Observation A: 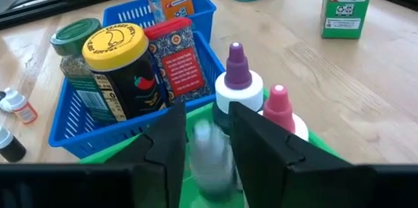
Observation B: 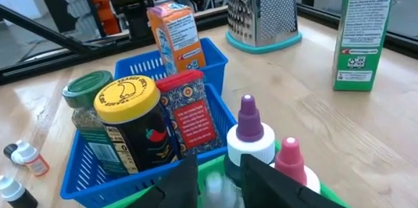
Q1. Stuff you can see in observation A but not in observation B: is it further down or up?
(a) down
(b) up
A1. (a)

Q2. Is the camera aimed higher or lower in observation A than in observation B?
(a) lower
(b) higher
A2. (a)

